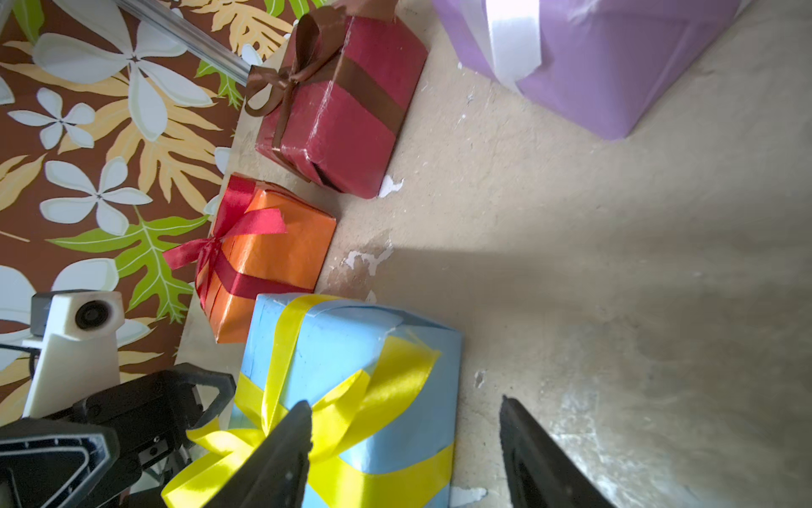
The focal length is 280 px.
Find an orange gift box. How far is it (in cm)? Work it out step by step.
Position in the image: (263, 252)
Edges: (204, 311), (301, 199)
Apparent size = √((301 − 204)² + (311 − 199)²) = 148 px
Real size ≈ 14.0 cm
Distance = focal length × real size / apparent size = 280 × 14.0 / 148 = 26.5 cm
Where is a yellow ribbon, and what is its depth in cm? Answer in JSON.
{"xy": [368, 401], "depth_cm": 12.1}
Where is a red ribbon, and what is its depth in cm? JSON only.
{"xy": [235, 223], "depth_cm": 26.6}
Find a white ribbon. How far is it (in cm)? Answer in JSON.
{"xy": [503, 23], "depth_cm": 11.7}
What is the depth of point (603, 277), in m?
0.142
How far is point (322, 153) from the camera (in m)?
0.219
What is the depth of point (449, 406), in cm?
16.6
